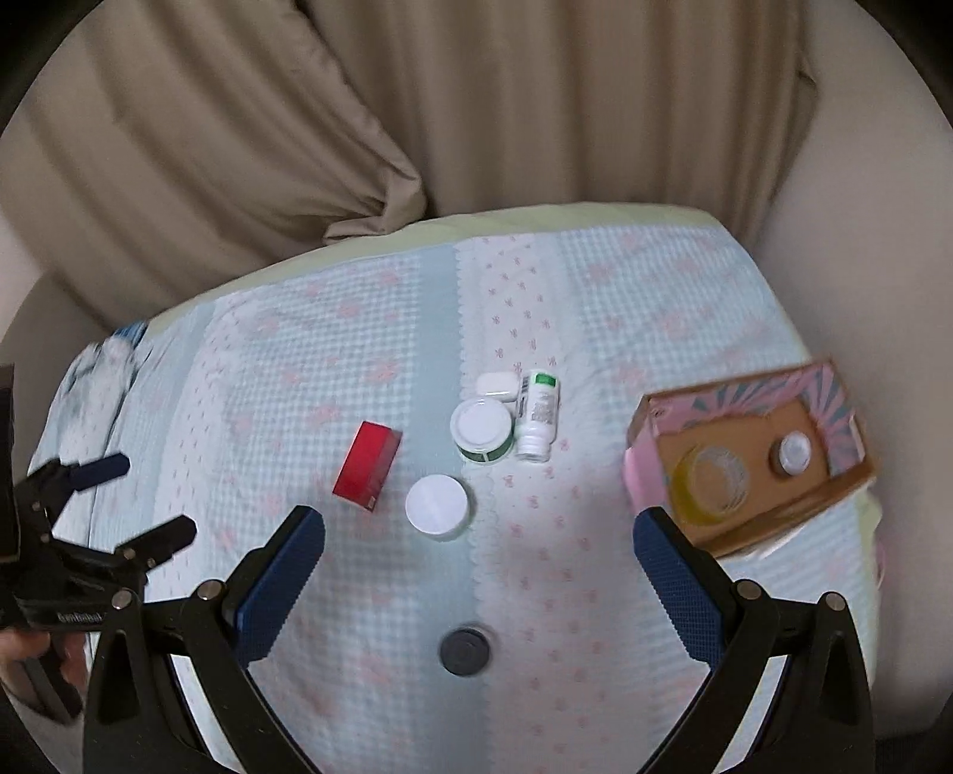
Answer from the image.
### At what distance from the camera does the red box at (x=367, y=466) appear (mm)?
about 421 mm

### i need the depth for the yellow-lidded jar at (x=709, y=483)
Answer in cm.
about 36.5 cm

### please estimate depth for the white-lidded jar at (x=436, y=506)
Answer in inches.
about 14.9 in

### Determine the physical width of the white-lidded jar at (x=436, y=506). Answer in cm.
about 7.0 cm

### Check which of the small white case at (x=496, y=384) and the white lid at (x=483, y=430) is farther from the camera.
the small white case

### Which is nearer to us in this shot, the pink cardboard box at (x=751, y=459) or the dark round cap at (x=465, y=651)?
the dark round cap

